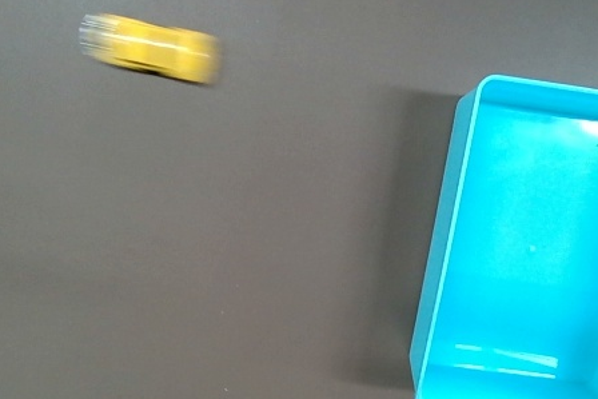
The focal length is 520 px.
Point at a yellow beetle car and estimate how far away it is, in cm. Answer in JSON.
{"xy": [179, 54], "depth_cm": 52.2}
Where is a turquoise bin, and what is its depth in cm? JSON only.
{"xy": [583, 195], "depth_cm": 54.8}
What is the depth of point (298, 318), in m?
0.589
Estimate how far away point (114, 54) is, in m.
0.523
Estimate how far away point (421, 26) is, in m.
0.514
